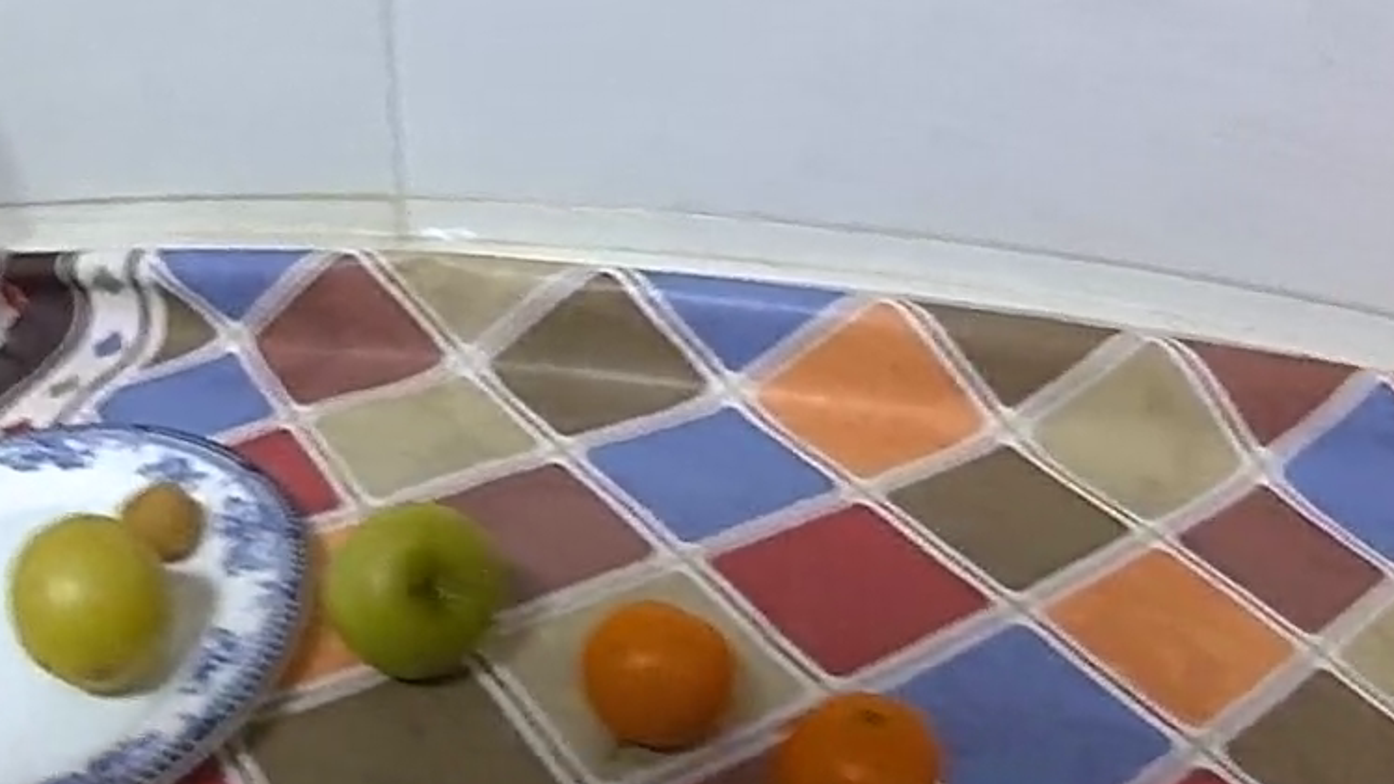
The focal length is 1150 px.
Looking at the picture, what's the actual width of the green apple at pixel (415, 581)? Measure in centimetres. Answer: 4.8
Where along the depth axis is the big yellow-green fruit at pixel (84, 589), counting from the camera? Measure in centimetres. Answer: 29.8
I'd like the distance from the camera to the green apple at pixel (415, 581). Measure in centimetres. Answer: 30.4
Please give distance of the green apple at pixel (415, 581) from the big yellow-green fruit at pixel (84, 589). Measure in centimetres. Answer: 9.4
